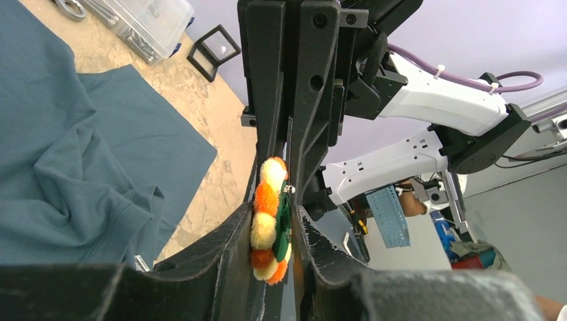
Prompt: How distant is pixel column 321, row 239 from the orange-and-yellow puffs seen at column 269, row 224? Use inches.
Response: 1.6 in.

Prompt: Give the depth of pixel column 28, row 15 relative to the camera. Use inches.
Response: 12.9 in.

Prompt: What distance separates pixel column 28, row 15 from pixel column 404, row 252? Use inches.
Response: 114.9 in.

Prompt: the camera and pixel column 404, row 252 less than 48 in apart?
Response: No.

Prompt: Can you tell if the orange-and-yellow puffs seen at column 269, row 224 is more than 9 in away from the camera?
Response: No.

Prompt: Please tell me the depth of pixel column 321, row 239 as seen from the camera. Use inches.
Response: 3.8 in.

